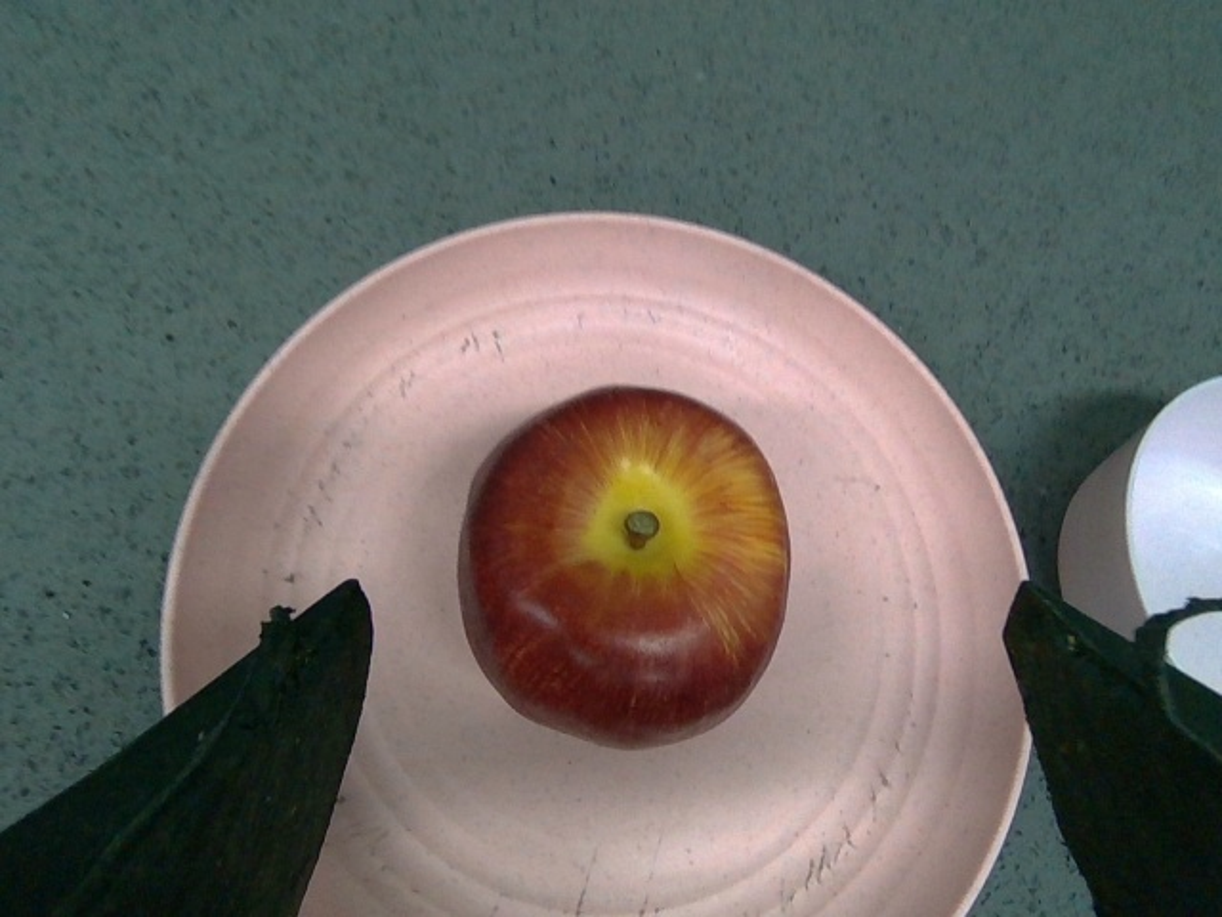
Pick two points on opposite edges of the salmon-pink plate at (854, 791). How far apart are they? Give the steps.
Actual size ≈ 22.3 cm
Edge pixels: (170, 565), (1022, 565)
Size in pixels = 1022 - 170 = 852 px
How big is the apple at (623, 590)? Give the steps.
Actual size ≈ 7.5 cm
Edge pixels: (623, 386), (623, 746)
Size in pixels = 746 - 386 = 360 px
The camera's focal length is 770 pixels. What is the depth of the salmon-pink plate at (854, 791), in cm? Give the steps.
Depth = focal length * actual size / size in pixels = 770 * 22.3 / 852 = 20.2 cm
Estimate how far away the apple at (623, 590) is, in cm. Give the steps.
Depth = focal length * actual size / size in pixels = 770 * 7.5 / 360 = 16.0 cm
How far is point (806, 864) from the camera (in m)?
0.200
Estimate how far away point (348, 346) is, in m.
0.212
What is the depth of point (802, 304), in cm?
23.7
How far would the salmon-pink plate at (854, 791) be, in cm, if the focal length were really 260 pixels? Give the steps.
Depth = focal length * actual size / size in pixels = 260 * 22.3 / 852 = 6.8 cm
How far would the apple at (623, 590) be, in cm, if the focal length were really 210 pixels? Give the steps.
Depth = focal length * actual size / size in pixels = 210 * 7.5 / 360 = 4.4 cm
